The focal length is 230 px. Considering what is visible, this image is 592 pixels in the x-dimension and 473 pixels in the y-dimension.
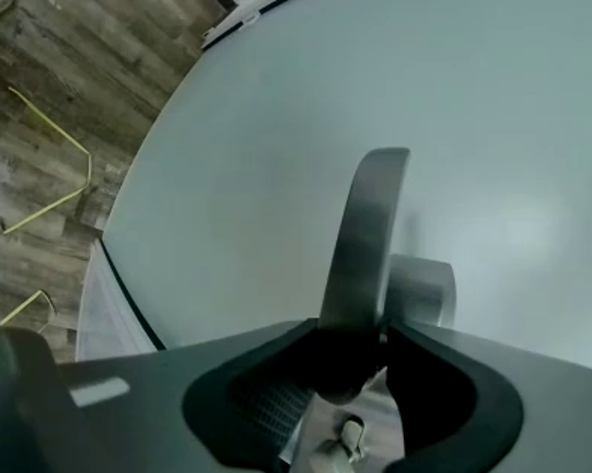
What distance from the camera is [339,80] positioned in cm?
30.0

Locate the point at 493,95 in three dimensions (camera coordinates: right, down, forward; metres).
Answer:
(0.211, -0.158, 0.162)

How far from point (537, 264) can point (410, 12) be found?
1.483 feet

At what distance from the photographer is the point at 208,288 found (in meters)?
0.338

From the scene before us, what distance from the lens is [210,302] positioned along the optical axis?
329mm

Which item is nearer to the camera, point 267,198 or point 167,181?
point 267,198

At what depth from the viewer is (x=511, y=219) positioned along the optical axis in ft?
0.460

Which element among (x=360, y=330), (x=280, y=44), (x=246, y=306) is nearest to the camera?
(x=360, y=330)

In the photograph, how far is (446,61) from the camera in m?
0.204

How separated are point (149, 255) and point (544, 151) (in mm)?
665

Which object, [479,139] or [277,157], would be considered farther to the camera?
[277,157]

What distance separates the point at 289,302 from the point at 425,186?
188mm

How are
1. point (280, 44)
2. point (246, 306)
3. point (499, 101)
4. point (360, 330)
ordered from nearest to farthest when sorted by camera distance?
point (360, 330) → point (499, 101) → point (246, 306) → point (280, 44)

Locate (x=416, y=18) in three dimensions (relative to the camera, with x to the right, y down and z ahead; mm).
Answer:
(181, -372, 248)

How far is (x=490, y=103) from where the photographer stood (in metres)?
0.163

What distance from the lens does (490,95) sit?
0.538 ft

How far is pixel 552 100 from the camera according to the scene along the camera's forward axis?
0.118 m

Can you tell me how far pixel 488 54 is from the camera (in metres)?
0.169

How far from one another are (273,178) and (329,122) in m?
0.109

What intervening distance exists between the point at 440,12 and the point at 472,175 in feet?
1.088

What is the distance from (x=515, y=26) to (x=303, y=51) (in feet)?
1.256

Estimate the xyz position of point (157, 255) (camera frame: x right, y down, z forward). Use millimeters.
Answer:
(-285, 41, 459)
